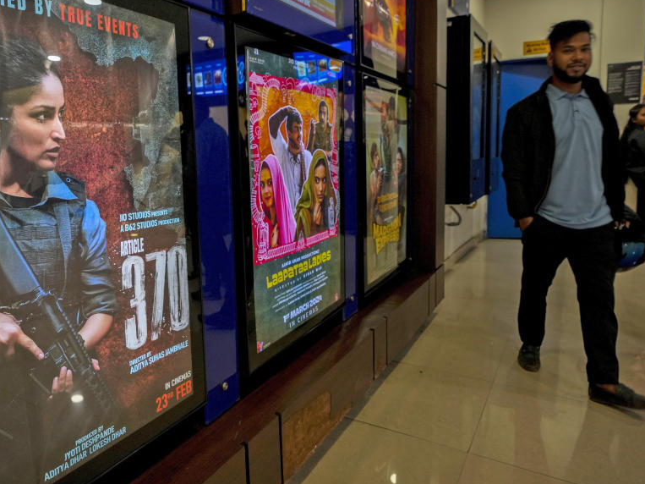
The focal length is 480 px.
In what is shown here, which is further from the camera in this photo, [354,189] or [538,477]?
[354,189]

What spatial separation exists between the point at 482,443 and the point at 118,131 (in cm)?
163

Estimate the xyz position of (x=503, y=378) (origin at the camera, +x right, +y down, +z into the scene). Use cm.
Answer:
(86, 65, 235)

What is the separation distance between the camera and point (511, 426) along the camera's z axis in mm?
1928

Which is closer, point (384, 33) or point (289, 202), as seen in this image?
point (289, 202)

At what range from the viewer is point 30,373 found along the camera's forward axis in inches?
32.2

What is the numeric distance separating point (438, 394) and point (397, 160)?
1.26 meters

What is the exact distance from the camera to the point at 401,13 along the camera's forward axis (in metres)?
2.73

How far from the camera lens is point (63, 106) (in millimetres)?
861

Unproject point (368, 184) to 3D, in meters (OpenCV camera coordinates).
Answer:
(0.22, -0.28, 2.29)

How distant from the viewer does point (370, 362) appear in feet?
6.77

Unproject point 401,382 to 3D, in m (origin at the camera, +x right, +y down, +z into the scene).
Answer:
(0.38, 0.66, 2.31)

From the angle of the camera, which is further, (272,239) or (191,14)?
(272,239)

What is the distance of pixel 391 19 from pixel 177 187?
194cm

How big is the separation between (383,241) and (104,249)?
1761 mm

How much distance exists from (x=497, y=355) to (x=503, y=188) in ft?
13.6

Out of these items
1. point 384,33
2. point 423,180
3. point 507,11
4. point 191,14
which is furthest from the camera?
point 507,11

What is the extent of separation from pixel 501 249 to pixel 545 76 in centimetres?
226

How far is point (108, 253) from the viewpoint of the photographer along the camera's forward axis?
0.97 meters

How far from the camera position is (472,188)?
369 cm

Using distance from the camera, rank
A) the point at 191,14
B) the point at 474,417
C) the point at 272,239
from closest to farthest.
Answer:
the point at 191,14 < the point at 272,239 < the point at 474,417

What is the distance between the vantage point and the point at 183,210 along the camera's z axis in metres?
1.16

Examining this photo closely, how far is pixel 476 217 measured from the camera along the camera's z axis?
6.14 m
